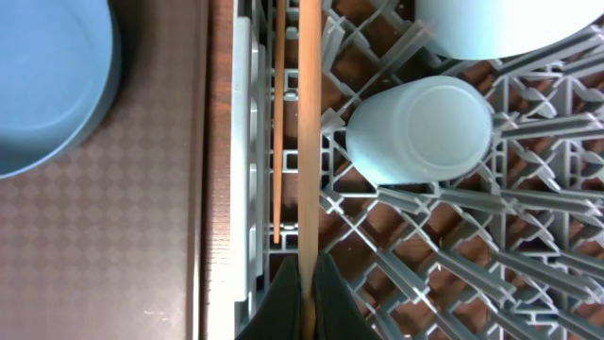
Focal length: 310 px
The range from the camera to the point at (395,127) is 16.5 centimetres.
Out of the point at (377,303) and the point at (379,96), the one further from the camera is the point at (377,303).
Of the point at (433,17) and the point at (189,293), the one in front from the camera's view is the point at (433,17).
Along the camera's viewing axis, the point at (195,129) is 26.5 centimetres out.
